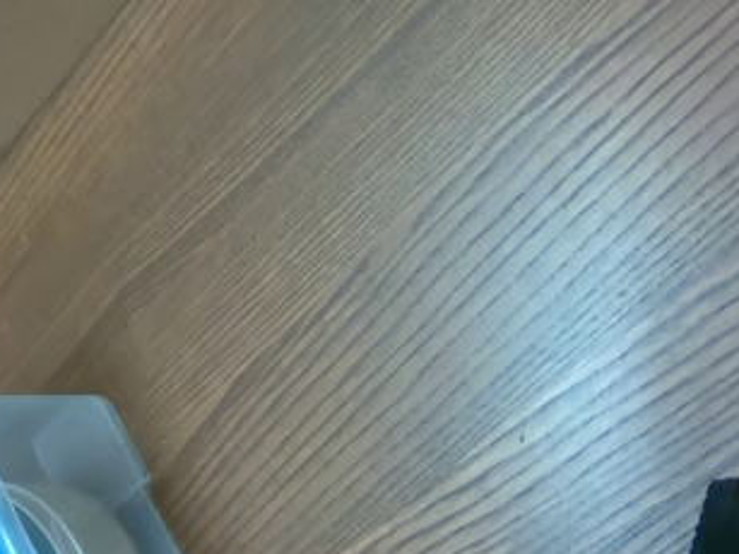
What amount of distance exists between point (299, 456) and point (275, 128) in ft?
0.65

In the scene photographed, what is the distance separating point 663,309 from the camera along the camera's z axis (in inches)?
15.28

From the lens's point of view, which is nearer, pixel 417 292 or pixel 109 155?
pixel 417 292

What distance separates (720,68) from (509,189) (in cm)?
11.5

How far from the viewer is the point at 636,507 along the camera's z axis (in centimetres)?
39.1

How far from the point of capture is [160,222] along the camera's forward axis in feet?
1.67

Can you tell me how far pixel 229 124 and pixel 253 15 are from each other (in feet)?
0.23

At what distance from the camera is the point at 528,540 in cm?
41.1

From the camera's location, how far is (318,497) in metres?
0.46

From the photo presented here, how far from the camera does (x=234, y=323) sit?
1.588 feet

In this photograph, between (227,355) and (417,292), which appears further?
(227,355)

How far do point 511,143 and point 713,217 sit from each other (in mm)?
105

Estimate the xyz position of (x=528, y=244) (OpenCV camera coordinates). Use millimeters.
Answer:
(82, -17, 414)

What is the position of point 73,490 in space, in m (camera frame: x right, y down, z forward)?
(-0.185, 0.132, 0.479)

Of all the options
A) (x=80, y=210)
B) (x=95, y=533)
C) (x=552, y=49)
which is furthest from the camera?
(x=80, y=210)

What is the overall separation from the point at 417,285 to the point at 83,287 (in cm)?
24.6

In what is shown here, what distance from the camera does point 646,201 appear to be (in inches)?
15.43

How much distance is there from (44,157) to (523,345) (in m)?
0.37

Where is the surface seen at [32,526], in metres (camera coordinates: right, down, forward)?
(-0.180, 0.133, 0.409)

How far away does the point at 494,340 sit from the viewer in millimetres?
420

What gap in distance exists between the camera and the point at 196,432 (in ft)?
1.62

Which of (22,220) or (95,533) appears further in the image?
(22,220)

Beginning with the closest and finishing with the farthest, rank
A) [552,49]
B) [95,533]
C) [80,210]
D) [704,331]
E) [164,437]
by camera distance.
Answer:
[704,331], [552,49], [95,533], [164,437], [80,210]
